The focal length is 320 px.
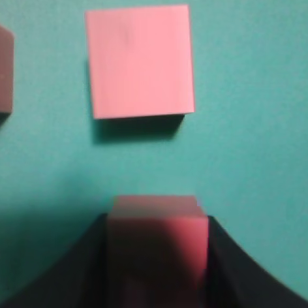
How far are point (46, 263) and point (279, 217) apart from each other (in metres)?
0.090

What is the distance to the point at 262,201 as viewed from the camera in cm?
12.0

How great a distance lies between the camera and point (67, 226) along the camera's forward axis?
0.406 ft

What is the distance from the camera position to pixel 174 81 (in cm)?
9.2

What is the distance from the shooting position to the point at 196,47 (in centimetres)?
11.6

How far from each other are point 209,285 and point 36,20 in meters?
0.108

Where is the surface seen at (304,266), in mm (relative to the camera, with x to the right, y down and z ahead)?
(57, 42, 123)

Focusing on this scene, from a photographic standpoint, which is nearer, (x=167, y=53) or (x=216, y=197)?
(x=167, y=53)

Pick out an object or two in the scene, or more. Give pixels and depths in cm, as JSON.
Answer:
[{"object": "small matte pink-topped cube", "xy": [157, 222], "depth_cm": 9.5}]

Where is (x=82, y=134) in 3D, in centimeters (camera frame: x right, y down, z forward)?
(-2.7, -0.7, 11.9)

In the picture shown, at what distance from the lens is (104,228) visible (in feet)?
0.337

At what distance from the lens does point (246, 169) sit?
0.391 feet

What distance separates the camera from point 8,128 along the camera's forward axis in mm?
120

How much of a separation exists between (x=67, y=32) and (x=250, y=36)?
0.219 ft

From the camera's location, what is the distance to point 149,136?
0.119 meters

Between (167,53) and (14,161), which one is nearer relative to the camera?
(167,53)
